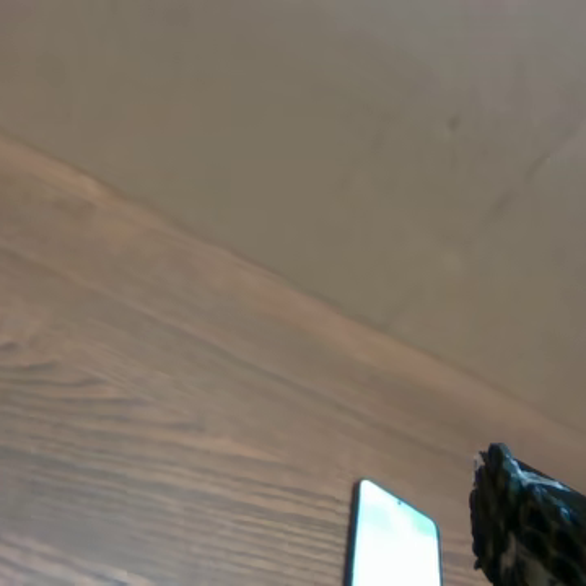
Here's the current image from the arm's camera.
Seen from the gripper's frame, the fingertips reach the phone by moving twelve centimetres to the right, twenty-seven centimetres down and twenty centimetres forward.
